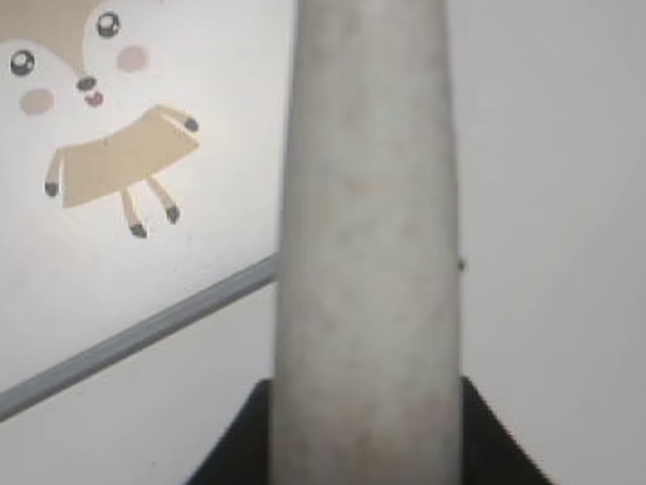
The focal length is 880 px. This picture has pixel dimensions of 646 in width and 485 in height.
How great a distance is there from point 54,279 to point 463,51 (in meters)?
0.207

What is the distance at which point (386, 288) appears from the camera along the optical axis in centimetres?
8.3

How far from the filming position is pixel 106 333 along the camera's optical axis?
1.235ft

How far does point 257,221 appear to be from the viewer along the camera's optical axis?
1.264ft

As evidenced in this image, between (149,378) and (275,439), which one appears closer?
(275,439)

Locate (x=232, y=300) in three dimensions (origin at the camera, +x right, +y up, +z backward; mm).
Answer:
(-39, -25, -385)

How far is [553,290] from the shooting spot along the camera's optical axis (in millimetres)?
399

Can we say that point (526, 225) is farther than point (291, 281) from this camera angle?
Yes

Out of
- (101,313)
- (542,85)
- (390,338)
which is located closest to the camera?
(390,338)

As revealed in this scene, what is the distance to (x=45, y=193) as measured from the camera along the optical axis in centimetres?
38.0

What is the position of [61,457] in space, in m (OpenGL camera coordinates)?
(-0.109, -0.090, -0.376)

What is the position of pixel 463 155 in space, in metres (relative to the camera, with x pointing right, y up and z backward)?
(0.065, 0.040, -0.401)

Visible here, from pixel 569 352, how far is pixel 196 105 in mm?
201

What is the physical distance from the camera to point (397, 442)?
8.3 centimetres

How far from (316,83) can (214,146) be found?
0.304 metres

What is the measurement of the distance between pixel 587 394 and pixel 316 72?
0.342 meters

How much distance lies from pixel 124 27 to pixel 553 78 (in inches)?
7.64

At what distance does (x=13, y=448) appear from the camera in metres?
0.375

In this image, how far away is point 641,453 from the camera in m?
0.395

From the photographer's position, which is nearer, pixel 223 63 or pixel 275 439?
pixel 275 439

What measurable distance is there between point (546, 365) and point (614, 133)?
0.113 meters

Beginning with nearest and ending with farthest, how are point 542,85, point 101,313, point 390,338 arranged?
point 390,338 < point 101,313 < point 542,85

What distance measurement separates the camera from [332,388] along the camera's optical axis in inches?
3.27
